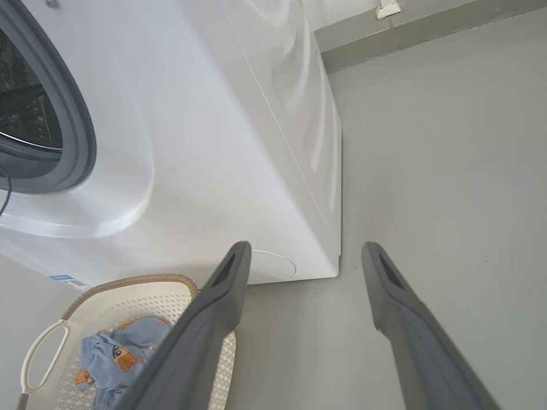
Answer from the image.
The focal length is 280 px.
Of pixel (59, 25) and the basket at pixel (121, 290), which lies nearer to the camera?
Pretty sure it's pixel (59, 25).
Give the depth of pixel (182, 181) relative to the camera. Give it in cm.
29.4 cm.
Camera distance of pixel (67, 319) (cm)?
Its depth is about 47.1 cm.
How far is pixel (92, 175) located from the basket at pixel (121, 290) (cm)?
That's roughly 22.8 cm.
Guess how far pixel (496, 132) is from the lens. Give it in cm.
The camera is 46.2 cm from pixel (496, 132).
Not the pixel distance, the real one: how far is pixel (59, 25) from pixel (182, 181) (cm)?
Estimated: 15.2 cm.
